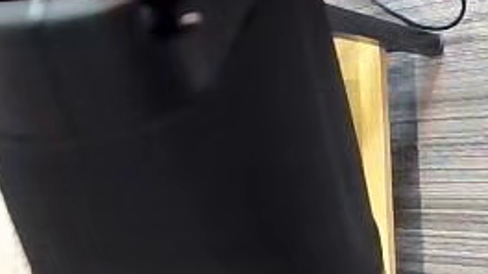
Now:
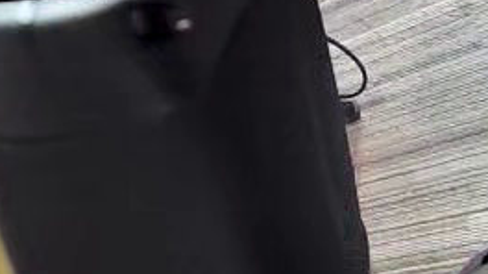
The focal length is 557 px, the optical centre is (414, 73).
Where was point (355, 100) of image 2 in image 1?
[442, 34]
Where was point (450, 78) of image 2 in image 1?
out of view
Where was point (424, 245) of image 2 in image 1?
[486, 191]
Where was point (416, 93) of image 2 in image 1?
out of view
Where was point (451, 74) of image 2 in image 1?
out of view
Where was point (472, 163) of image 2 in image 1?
out of view
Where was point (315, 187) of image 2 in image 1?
on the gripper
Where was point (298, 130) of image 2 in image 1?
on the gripper
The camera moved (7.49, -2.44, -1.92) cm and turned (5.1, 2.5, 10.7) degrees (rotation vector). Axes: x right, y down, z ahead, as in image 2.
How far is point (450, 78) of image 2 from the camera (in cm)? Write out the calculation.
Same point in image 1: out of view, so can't triangulate
Depth ≈ 65.8 cm
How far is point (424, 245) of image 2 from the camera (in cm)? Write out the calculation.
Same point in image 1: (486, 191)
Lens distortion: small
Corrected for the turn = (486, 191) rotated by (-5.1, -2.5, -10.7) degrees = (488, 229)
Parallax in x = 488 - 424 = 64 px
Pixels from centre = 488 - 414 = 74 px
Depth = (focal length * move right - pixels from centre * move ahead) / parallax = (557 * 7.49 - 74 * (-1.92)) / 64 = (4171.93 - (-142.08)) / 64 = 4314.01 / 64 = 67.4 cm
